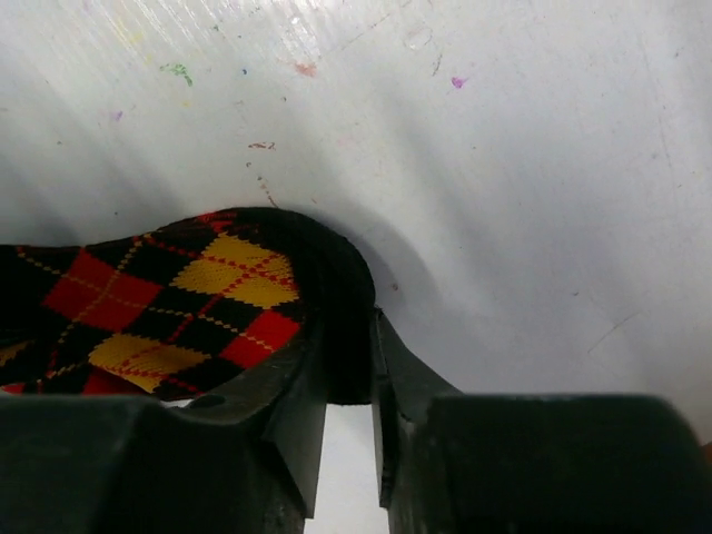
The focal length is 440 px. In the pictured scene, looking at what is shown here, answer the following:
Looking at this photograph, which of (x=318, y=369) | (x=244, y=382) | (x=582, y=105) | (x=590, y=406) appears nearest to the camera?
(x=590, y=406)

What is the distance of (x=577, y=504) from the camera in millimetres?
30

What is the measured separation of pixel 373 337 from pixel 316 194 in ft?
0.159

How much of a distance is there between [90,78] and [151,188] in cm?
3.8

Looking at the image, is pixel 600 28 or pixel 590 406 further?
pixel 600 28

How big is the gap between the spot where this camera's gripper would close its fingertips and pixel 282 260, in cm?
3.0

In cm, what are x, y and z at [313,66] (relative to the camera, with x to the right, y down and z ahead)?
(-1.4, -5.4, 11.9)

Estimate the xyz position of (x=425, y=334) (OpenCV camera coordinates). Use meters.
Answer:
(0.022, 0.025, 0.156)

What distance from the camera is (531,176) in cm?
12.0

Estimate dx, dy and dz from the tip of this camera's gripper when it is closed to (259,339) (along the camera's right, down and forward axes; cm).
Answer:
(-3.3, 0.9, 0.8)

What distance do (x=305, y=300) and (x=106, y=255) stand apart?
80 mm

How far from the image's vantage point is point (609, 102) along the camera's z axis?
107mm

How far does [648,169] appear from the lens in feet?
0.370

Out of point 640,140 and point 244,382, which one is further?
point 640,140

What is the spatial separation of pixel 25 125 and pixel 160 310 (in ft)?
0.261

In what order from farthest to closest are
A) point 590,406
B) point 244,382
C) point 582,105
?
1. point 582,105
2. point 244,382
3. point 590,406

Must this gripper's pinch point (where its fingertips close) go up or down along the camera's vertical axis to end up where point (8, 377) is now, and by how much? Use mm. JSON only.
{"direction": "down", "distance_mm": 27}

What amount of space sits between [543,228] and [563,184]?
14 millimetres

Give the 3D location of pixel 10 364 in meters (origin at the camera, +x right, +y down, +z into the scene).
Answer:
(-0.141, 0.040, 0.172)

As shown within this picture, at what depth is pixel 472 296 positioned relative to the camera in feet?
0.473

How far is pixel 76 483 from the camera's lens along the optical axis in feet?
0.101

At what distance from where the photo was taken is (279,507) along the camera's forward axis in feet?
0.252

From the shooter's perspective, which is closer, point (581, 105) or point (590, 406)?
point (590, 406)

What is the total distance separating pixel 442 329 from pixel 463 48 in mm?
89

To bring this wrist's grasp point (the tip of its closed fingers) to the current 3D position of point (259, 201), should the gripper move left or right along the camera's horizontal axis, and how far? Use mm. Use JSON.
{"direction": "left", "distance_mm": 30}

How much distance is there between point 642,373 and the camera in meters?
0.143

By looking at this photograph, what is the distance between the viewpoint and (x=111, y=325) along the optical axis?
0.559ft
